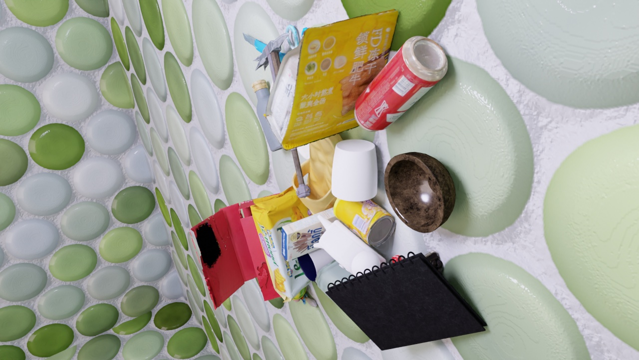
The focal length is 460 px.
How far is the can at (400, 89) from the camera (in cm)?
65.3
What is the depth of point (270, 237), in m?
1.009
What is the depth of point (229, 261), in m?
1.079
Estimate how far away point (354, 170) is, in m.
0.776
